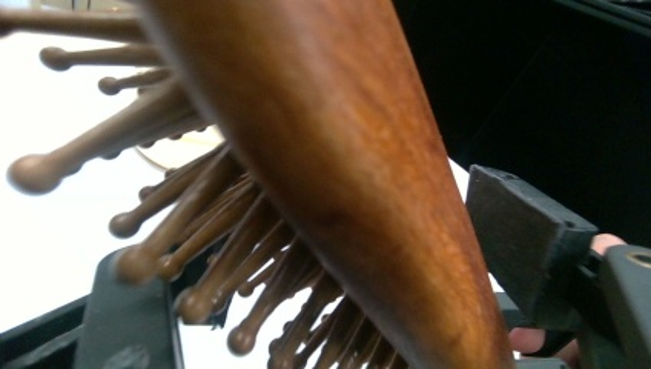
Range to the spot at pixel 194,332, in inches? 7.0 in
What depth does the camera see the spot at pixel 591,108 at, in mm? 973 mm
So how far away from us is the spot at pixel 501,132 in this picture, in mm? 1138 mm
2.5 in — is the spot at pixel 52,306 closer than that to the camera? No
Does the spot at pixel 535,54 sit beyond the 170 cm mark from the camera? No
